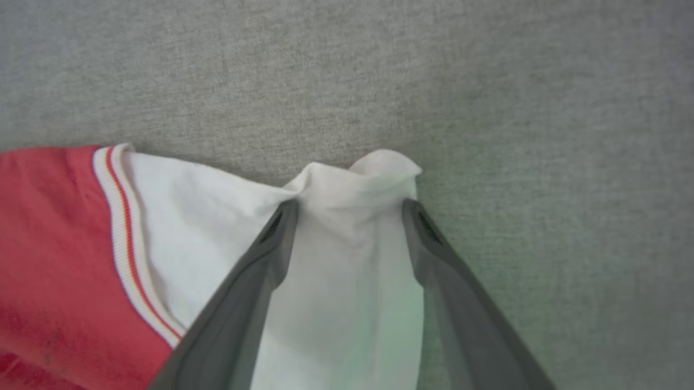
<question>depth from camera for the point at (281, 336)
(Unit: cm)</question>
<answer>Close to 10.1 centimeters.</answer>
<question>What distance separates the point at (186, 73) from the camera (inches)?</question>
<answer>I'd estimate 3.8 inches.</answer>
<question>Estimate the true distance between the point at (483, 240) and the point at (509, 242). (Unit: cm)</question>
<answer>My estimate is 0.9 centimeters.</answer>
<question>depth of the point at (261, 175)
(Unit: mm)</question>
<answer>The point at (261, 175) sits about 98 millimeters away.</answer>
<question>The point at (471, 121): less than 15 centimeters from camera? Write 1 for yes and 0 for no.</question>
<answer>1</answer>
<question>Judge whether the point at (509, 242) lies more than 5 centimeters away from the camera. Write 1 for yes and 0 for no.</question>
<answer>1</answer>
